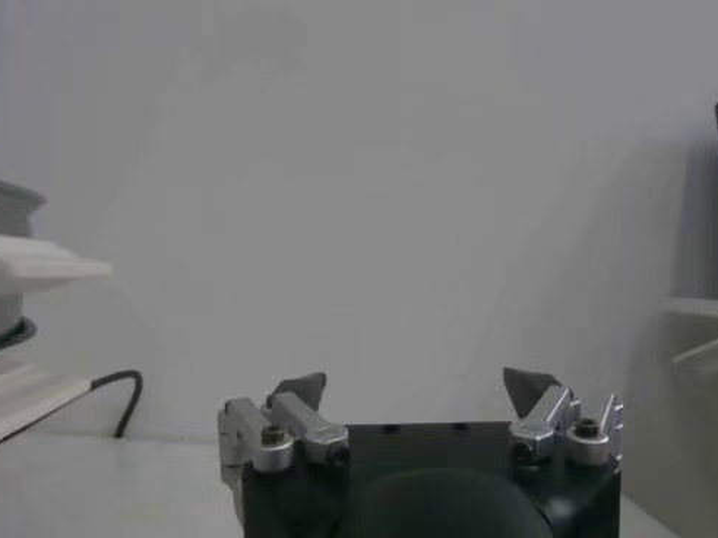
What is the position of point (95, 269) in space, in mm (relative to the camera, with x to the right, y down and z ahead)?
(-127, 0, 245)

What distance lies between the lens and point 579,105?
567 millimetres

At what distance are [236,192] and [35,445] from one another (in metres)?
0.308

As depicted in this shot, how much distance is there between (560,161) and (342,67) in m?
0.278

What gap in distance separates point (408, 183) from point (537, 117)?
179 millimetres

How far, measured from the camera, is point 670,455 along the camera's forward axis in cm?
57.8

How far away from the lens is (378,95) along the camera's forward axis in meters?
0.540

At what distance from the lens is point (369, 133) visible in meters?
0.539

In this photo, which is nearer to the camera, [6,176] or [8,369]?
[8,369]

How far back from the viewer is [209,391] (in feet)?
1.733

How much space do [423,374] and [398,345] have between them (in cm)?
4.5

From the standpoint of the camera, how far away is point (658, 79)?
0.580m

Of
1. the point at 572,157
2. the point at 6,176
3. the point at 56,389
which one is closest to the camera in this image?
the point at 56,389

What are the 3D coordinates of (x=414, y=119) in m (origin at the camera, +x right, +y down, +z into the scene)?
(0.064, -0.169, 0.545)

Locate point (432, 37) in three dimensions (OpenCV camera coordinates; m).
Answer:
(0.084, -0.263, 0.545)

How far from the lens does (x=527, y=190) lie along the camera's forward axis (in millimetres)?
560

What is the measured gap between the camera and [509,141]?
55.8 cm

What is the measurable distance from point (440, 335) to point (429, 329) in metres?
0.016

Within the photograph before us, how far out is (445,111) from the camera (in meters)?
0.548

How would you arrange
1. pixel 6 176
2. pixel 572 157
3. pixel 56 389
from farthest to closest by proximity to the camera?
pixel 572 157, pixel 6 176, pixel 56 389

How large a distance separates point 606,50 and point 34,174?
65.4 cm

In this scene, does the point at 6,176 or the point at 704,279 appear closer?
the point at 6,176

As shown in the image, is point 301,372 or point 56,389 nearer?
point 56,389
